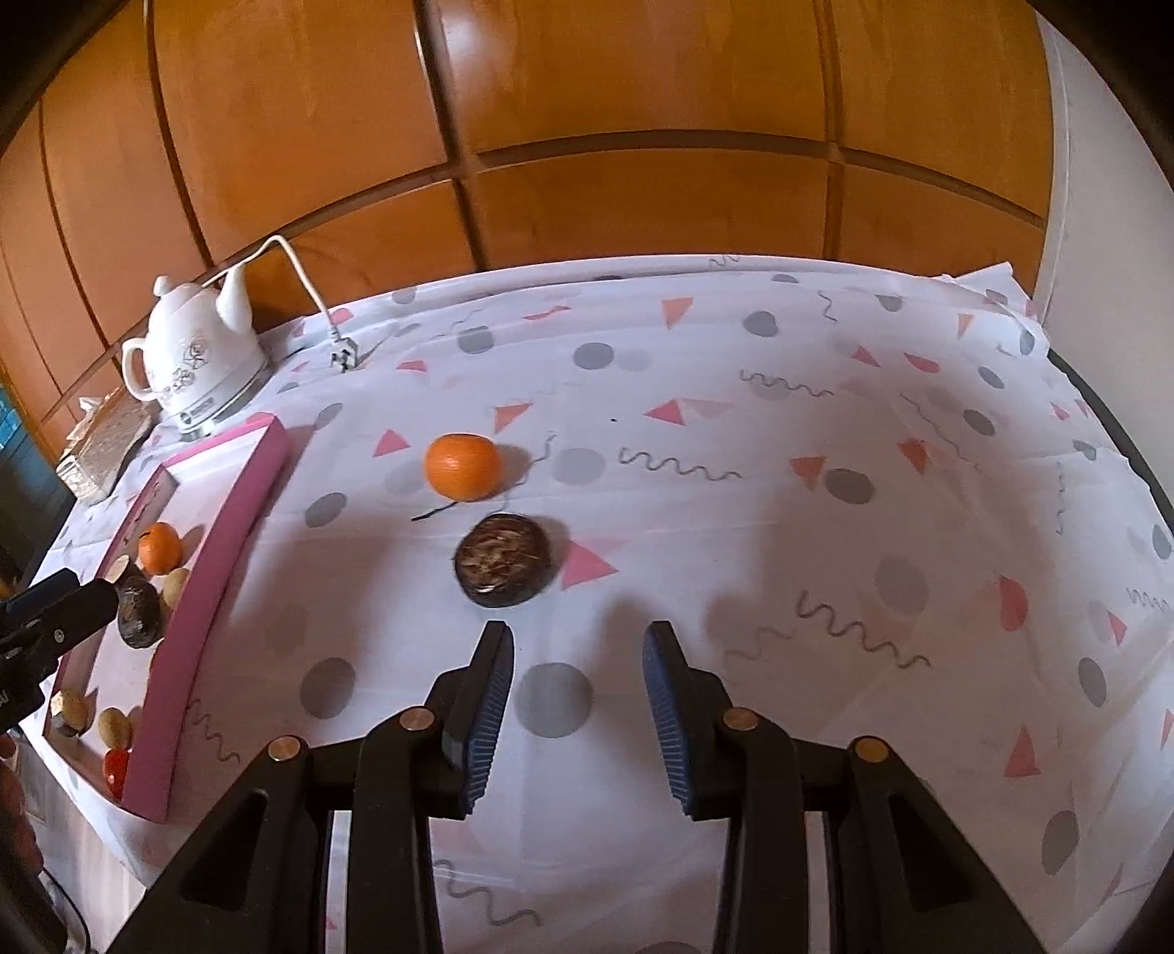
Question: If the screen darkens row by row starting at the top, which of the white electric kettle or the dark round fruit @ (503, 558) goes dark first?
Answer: the white electric kettle

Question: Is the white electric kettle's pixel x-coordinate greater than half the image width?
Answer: no

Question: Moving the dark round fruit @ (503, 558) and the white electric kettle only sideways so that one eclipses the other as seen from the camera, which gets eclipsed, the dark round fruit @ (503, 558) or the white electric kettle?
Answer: the white electric kettle

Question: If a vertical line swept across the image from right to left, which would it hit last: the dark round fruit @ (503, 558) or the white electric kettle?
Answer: the white electric kettle

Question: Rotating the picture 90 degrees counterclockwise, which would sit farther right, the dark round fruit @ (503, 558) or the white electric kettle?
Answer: the dark round fruit

